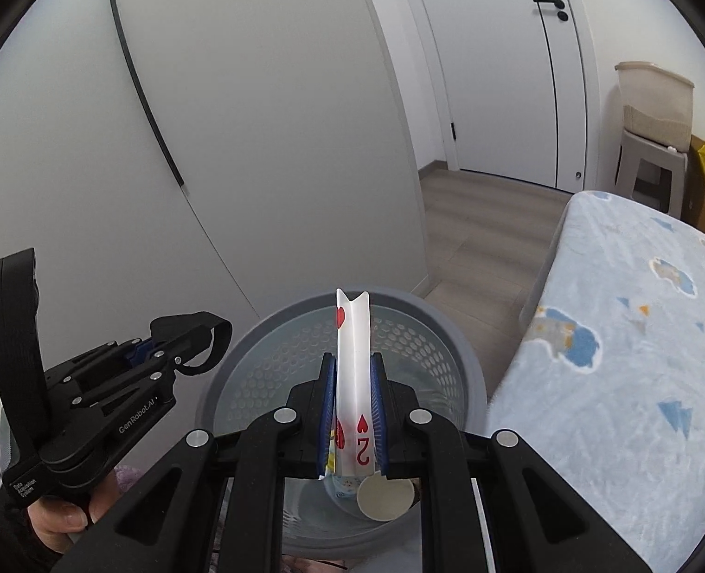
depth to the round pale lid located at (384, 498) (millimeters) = 280
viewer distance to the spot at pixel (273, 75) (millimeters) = 368
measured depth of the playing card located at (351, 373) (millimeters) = 115
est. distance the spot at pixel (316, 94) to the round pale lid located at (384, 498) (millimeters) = 642
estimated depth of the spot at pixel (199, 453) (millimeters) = 57
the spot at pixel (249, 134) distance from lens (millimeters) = 392
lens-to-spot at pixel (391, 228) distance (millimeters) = 703
